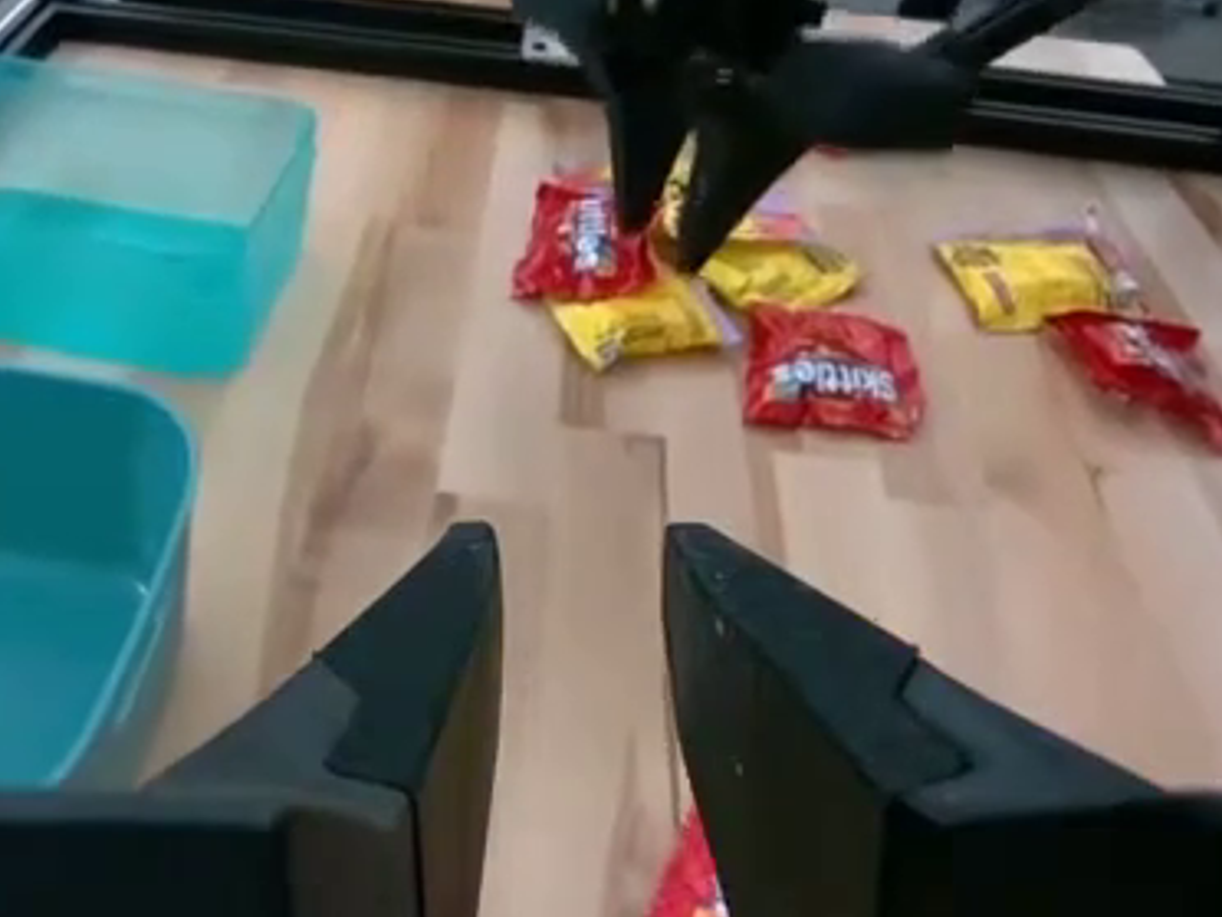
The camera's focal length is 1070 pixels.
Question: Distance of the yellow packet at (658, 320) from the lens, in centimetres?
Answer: 46.4 cm

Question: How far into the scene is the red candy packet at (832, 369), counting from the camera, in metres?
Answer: 0.455 m

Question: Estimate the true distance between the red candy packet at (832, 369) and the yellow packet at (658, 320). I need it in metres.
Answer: 0.077 m

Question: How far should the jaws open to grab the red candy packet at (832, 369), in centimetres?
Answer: 7.5 cm

